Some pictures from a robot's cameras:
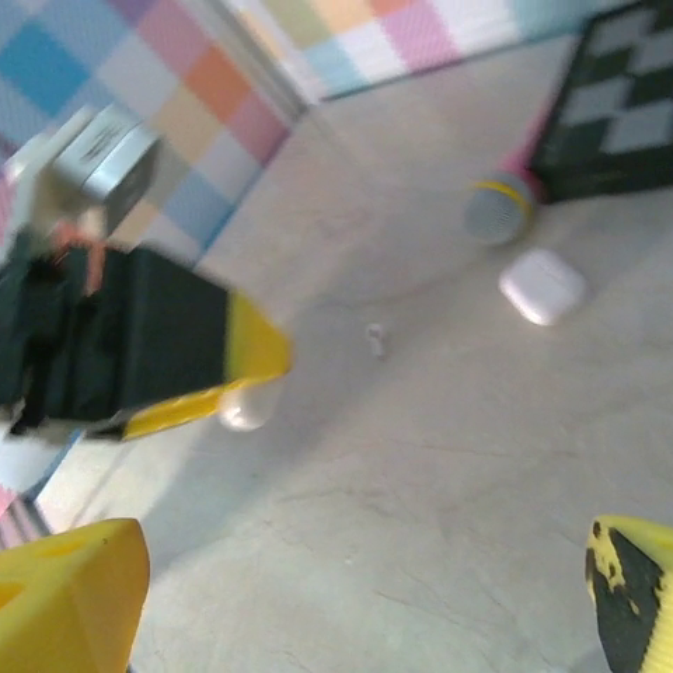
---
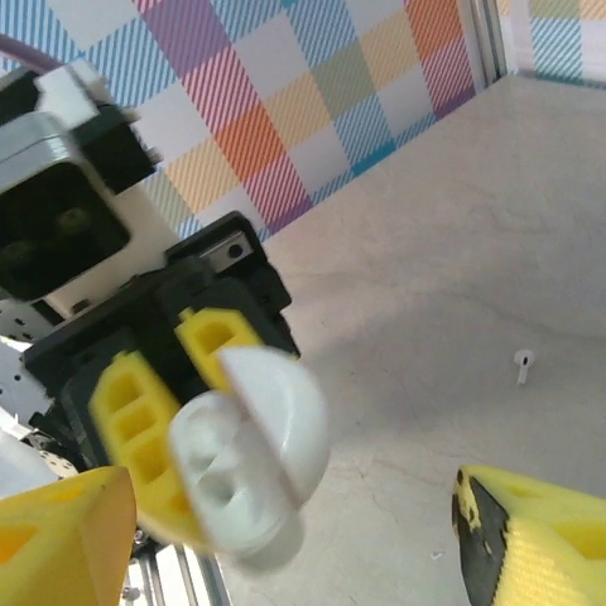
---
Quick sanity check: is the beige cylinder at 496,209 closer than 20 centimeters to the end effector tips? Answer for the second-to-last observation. no
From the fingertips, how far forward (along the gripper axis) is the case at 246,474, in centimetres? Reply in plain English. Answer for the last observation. Only counting the approach direction, the case at 246,474 is forward of the fingertip plane by 2.1 centimeters.
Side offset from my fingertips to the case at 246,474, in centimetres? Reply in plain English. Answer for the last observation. The sideways correction needed to align the end effector with the case at 246,474 is 1.1 centimeters left.
